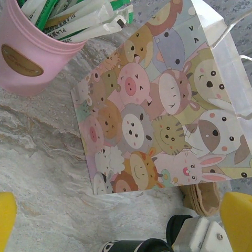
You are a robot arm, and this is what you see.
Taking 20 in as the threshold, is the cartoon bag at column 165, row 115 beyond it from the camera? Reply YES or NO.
NO

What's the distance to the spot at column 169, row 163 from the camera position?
10.3 in

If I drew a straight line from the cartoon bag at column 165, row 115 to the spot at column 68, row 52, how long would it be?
5.7 in

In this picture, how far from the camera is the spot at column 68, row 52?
10.1 in

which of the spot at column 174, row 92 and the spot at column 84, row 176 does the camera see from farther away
the spot at column 84, row 176

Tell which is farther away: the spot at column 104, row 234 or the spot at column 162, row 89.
the spot at column 104, row 234

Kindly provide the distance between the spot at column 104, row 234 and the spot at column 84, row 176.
4.4 in

